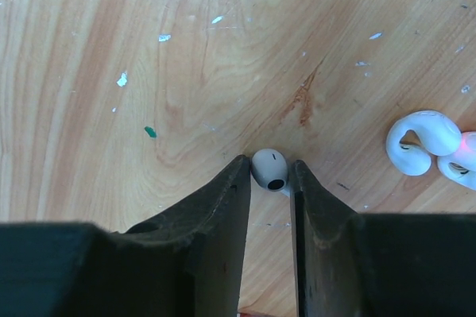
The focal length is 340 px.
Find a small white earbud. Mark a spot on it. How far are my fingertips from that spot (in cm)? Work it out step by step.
Where the fingertips would meet: at (269, 165), depth ≈ 14.9 cm
Small white earbud: at (436, 130), depth ≈ 12.2 cm
Forward = object depth - fingertip depth = 12.2 - 14.9 = -2.7 cm
Right of the fingertips ≈ 6.1 cm
Down from the fingertips ≈ -1.6 cm
Straight-line distance = sqrt(forward^2 + right^2 + down^2) = sqrt((-2.7)^2 + 6.1^2 + (-1.6)^2) = 6.9 cm
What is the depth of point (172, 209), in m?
0.092
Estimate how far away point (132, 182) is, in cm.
16.4
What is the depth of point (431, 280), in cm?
3.0
